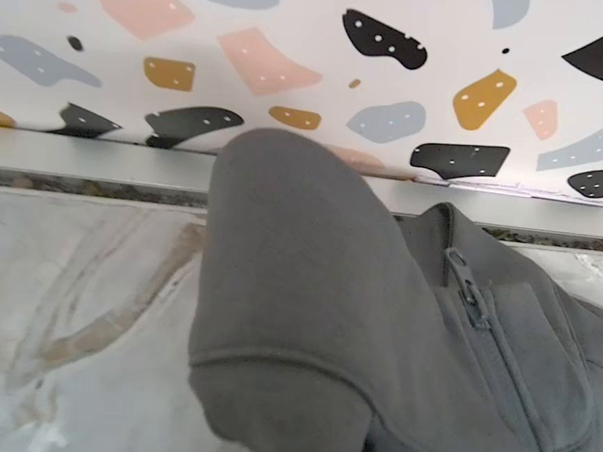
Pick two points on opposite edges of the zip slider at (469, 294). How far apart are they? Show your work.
True span ~ 4.0 cm
Edge pixels: (449, 247), (485, 328)
Apparent span = sqrt((485 - 449)**2 + (328 - 247)**2) = 89 px
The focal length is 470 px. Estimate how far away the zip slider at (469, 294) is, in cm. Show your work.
Distance from the camera = focal length * true span / apparent span = 470 * 4.0 / 89 = 21.1 cm
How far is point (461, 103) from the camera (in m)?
0.231
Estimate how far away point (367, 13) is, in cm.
18.5
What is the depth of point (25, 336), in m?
0.185
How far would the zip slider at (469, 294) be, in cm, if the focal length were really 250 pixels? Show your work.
Distance from the camera = focal length * true span / apparent span = 250 * 4.0 / 89 = 11.2 cm
